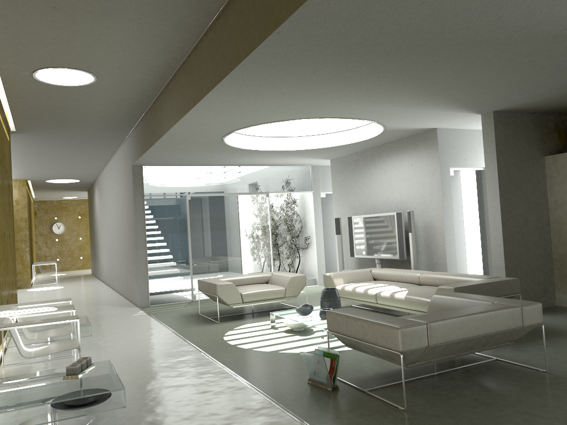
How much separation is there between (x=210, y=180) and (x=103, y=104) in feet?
10.4

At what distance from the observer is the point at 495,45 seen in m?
4.03

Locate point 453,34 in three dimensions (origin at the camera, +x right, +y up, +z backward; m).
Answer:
(1.29, 1.35, -3.73)

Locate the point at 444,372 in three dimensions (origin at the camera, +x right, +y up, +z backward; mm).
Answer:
(1376, -1366, -4199)

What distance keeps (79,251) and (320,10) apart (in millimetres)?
22129

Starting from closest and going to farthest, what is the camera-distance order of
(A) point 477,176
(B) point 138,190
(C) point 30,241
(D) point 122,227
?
(A) point 477,176
(B) point 138,190
(D) point 122,227
(C) point 30,241

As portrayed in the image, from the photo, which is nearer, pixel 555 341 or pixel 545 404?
pixel 545 404

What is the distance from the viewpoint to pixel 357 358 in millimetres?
4782

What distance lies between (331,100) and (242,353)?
2.93 meters

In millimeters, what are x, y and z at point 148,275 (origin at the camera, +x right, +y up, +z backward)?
(-2577, -1201, -9384)

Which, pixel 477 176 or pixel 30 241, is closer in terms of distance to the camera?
pixel 477 176

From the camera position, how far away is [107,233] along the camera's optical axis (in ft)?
44.8

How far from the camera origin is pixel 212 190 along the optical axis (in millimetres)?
10026

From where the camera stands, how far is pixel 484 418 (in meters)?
3.19

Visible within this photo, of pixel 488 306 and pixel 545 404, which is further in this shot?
pixel 488 306

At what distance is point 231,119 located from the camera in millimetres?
6062

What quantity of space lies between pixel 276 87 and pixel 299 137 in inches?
153

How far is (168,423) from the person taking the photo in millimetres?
3429

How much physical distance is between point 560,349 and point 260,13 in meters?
4.08

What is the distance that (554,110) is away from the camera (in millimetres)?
6732

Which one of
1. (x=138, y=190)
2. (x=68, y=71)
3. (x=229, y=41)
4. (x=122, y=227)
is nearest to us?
(x=229, y=41)

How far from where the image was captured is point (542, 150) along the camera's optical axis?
691cm

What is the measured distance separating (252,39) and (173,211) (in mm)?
6294
